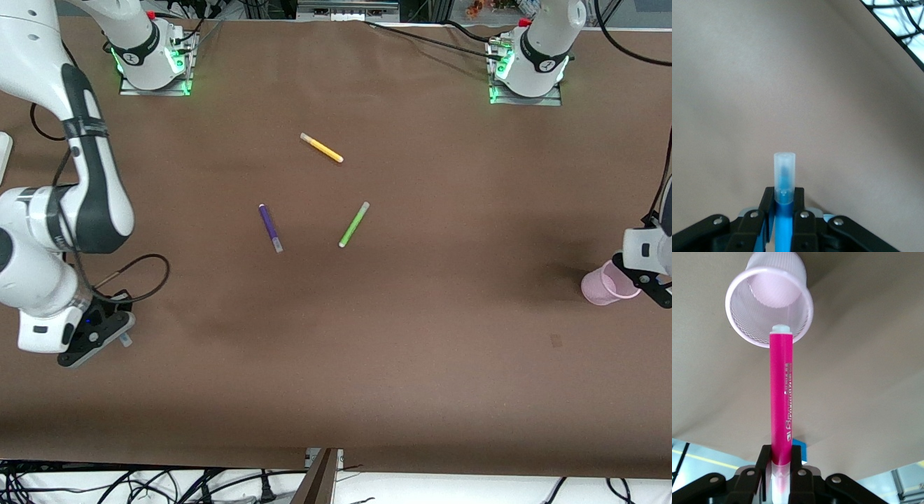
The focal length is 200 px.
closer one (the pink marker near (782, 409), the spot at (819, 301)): pink marker near (782, 409)
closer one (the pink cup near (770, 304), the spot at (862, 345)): pink cup near (770, 304)
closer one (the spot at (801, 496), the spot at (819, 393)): spot at (801, 496)
